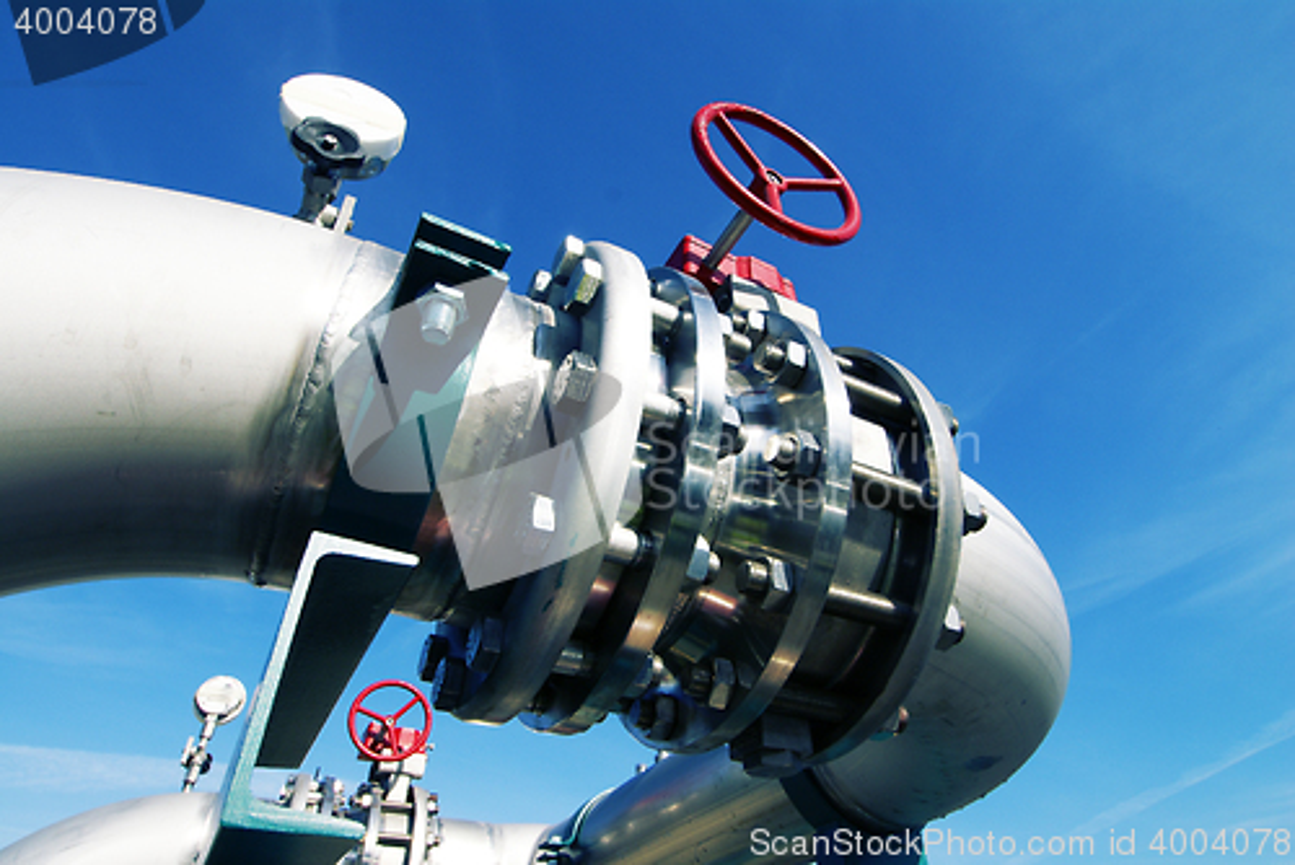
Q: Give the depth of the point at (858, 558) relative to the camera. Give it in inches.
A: around 30.8 inches
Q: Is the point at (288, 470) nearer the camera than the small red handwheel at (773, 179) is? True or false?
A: true
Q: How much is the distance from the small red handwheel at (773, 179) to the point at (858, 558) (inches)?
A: around 16.1 inches
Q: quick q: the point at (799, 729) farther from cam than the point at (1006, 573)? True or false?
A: false
